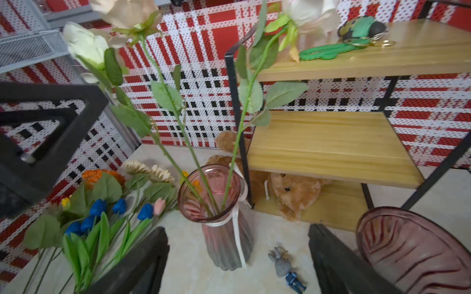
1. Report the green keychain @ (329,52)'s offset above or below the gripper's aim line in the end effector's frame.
Up by 93 mm
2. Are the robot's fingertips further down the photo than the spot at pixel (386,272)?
No
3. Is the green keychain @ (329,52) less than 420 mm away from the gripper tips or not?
Yes
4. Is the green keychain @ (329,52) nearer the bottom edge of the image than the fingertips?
No
